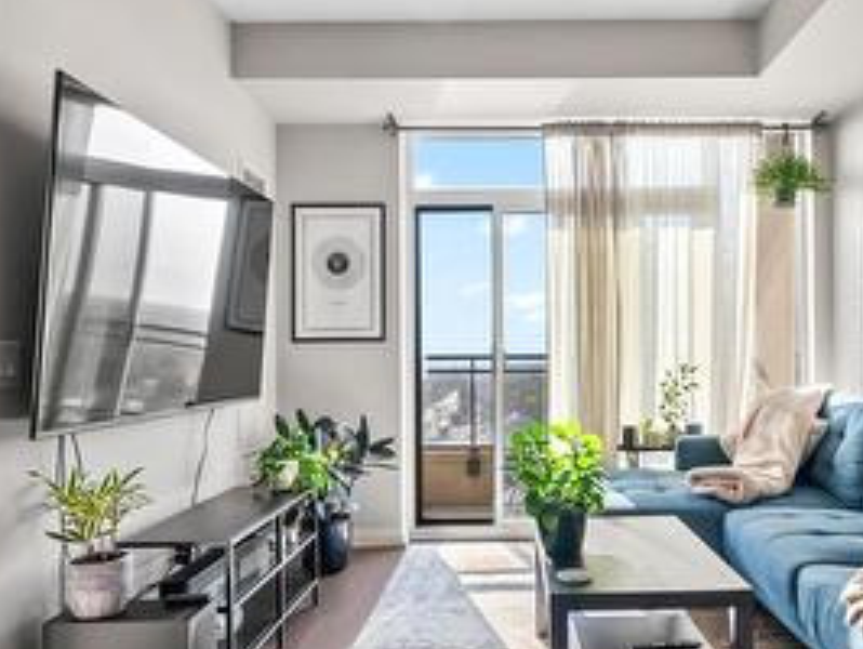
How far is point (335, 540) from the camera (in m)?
4.23
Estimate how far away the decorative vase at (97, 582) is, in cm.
231.4
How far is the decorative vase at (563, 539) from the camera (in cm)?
250.2
